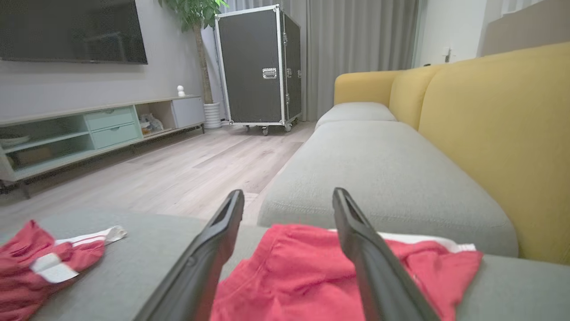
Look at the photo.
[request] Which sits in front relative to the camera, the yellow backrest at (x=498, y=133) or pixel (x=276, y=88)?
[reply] yellow backrest at (x=498, y=133)
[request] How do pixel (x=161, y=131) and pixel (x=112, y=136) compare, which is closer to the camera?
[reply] pixel (x=112, y=136)
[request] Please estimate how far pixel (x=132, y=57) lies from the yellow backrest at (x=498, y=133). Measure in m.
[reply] 2.9
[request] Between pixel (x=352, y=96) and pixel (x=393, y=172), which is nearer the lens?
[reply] pixel (x=393, y=172)
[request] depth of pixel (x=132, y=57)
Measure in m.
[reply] 2.2
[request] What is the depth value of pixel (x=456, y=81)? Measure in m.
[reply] 0.9
